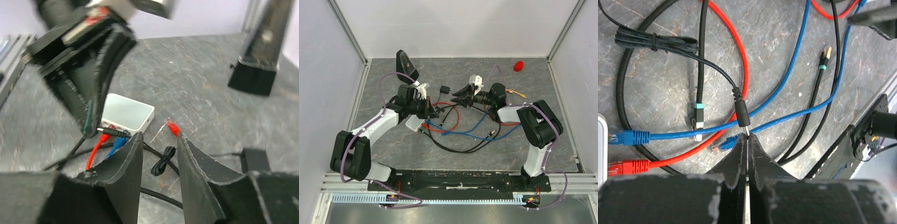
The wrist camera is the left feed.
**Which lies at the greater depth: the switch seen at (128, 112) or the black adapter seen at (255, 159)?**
switch

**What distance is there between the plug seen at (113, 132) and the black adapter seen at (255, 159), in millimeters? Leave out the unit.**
226

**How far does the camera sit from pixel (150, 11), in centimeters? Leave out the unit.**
20.6

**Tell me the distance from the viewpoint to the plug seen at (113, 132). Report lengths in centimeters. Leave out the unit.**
33.7

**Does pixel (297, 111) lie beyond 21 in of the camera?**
no

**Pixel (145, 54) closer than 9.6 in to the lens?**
no

